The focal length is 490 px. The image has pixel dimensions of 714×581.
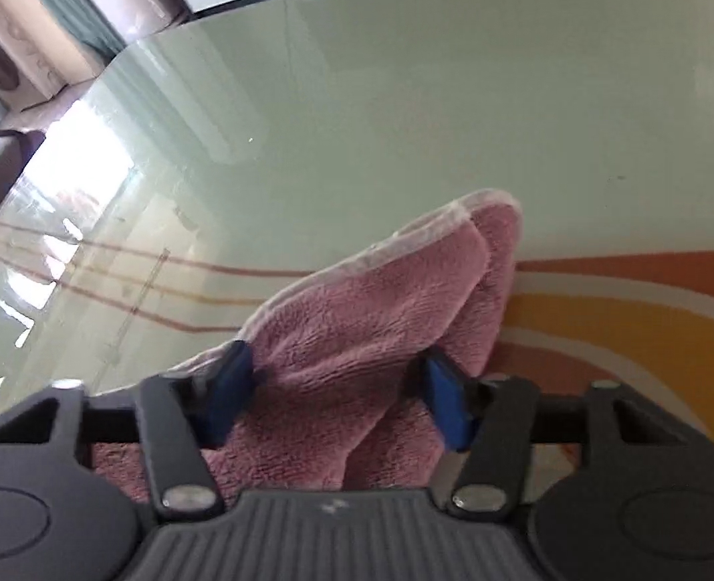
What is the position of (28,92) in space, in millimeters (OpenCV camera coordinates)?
(-1943, -1127, 2304)

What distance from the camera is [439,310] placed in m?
0.141

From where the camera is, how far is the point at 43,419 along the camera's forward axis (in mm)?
72

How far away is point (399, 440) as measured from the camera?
143mm

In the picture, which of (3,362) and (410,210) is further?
(3,362)

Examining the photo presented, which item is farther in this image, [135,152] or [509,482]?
[135,152]

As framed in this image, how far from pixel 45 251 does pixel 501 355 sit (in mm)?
401

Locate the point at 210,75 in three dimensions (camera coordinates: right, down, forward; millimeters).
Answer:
(-142, -206, 437)

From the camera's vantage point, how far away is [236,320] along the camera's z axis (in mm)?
265

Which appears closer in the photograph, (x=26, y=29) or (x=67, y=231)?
(x=67, y=231)

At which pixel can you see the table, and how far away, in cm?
(399,91), 31.4 cm

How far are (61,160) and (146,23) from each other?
1.904 m

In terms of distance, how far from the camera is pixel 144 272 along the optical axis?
1.045 ft

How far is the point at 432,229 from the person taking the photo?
150 millimetres

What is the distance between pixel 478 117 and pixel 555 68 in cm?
6.4

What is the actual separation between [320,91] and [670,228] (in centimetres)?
26.1

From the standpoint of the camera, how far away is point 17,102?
2.428 metres

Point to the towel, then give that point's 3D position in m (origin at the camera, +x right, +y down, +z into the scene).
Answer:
(366, 318), at (0.003, 0.008, 0.138)

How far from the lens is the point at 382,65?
33.8 cm
